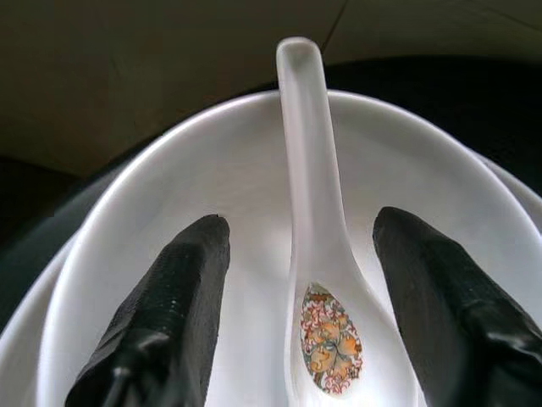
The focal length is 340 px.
- depth to the white bowl near (152, 220): 4.7 in
- white ceramic spoon position in the image: (318, 279)
- the point at (185, 238) depth estimate: 3.4 in
